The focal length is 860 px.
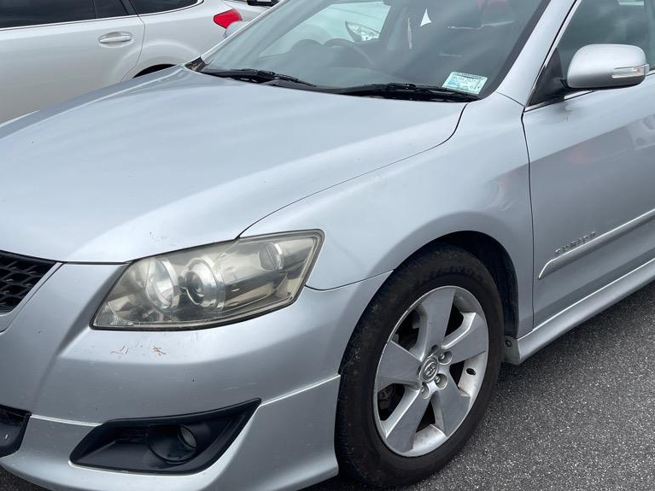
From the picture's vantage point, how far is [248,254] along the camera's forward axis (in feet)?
6.95

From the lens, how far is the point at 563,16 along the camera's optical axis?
9.70 ft

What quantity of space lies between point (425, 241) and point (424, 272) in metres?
0.09

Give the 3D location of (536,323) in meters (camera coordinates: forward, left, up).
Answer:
(2.92, -0.71, -0.26)

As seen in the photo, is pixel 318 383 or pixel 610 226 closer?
pixel 318 383

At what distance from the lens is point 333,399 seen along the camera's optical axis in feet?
7.32

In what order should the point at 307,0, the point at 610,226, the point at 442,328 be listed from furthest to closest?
the point at 307,0, the point at 610,226, the point at 442,328

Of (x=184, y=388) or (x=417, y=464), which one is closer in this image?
(x=184, y=388)

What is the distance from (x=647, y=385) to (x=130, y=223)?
6.67ft

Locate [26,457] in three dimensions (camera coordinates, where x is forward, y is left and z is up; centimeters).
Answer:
(221, 74, -52)

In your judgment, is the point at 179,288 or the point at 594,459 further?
the point at 594,459

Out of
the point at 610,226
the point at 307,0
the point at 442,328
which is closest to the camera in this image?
the point at 442,328

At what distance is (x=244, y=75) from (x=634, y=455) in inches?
76.6

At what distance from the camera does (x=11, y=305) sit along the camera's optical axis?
220cm

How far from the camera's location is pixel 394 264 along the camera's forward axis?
227 centimetres

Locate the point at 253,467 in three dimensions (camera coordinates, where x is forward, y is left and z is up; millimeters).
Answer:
(2167, 180, -543)

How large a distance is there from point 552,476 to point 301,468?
86cm

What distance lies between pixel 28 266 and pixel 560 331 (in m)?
1.76

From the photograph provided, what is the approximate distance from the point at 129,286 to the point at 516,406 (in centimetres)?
158

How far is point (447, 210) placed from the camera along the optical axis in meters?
2.41

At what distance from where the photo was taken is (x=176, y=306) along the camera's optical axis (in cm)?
208

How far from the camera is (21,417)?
2.24 metres

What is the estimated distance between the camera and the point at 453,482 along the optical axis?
2643mm
